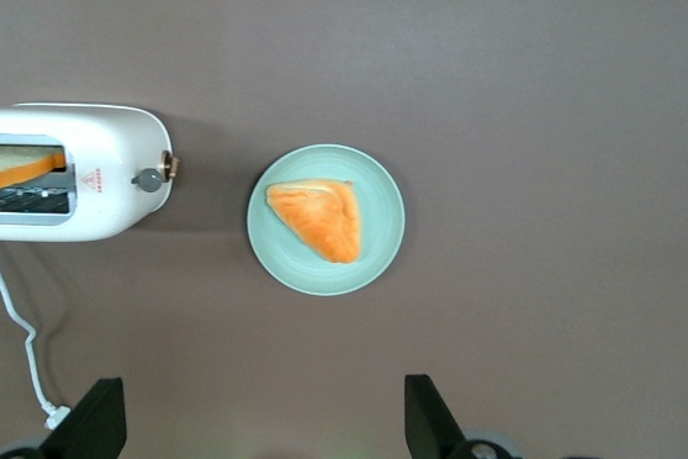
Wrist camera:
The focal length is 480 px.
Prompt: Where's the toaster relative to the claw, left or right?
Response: left

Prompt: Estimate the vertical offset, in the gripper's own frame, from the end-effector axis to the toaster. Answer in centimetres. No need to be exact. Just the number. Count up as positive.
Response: 5

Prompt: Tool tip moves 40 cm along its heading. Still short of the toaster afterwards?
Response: no

